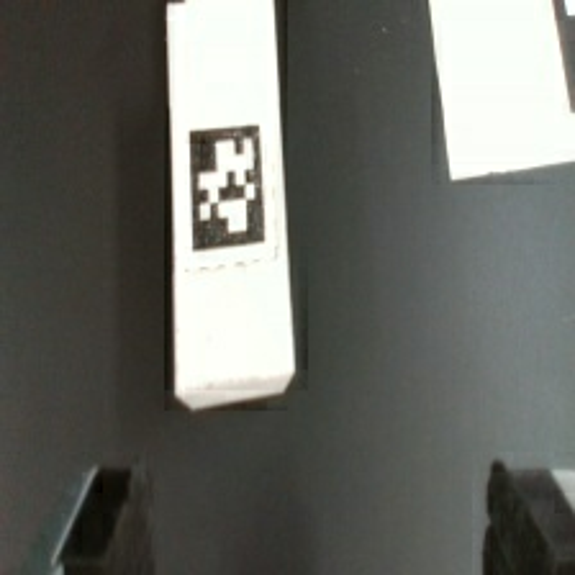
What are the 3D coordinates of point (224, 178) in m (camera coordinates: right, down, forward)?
(-0.018, -0.016, 0.111)

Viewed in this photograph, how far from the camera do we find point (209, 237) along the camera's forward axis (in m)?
0.11

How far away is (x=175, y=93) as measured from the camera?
11.4 cm

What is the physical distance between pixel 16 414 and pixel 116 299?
0.115ft

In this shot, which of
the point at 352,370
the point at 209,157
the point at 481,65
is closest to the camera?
the point at 209,157

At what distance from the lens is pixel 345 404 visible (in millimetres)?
135

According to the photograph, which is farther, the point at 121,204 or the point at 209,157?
the point at 121,204

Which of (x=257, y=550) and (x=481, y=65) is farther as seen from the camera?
(x=481, y=65)

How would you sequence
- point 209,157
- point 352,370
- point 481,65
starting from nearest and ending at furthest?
point 209,157 < point 352,370 < point 481,65

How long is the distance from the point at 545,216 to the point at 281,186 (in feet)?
0.35

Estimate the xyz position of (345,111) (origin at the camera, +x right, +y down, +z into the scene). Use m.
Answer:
(0.020, -0.036, 0.151)

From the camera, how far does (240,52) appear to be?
116mm

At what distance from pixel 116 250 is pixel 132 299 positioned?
11mm

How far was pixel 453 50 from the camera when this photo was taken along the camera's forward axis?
159 mm

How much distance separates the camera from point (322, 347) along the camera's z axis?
137 millimetres

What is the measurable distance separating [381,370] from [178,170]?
0.07 meters

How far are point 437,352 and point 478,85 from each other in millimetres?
63

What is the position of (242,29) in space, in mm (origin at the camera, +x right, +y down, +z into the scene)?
(-14, -41, 117)

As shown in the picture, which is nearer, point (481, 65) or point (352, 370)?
point (352, 370)

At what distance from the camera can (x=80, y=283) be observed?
0.13 metres

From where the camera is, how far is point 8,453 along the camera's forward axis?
12.4 cm

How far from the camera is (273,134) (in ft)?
0.37

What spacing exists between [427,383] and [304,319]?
0.04 metres
